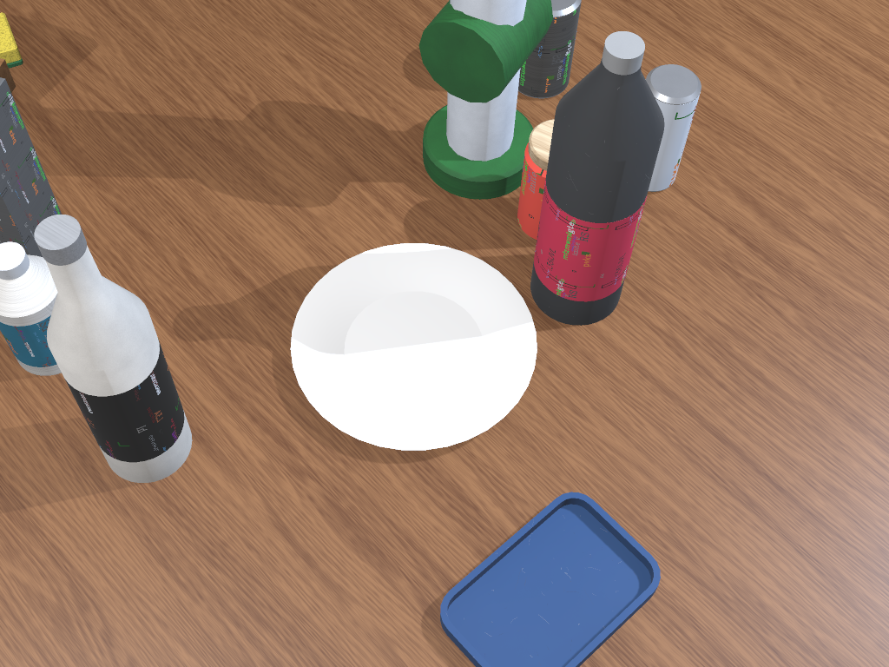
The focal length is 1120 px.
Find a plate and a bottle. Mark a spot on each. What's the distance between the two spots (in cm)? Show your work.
Plate: at (413, 346), depth ≈ 104.8 cm
Bottle: at (596, 186), depth ≈ 90.2 cm
Offset across the image ≈ 20.0 cm
Depth offset = 104.8 - 90.2 = 14.6 cm
Straight-line distance = √(offset across the image² + depth offset²) = √(20.0² + 14.6²) = 24.8 cm
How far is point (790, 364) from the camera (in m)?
1.051
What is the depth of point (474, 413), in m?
1.000
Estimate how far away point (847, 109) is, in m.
1.233
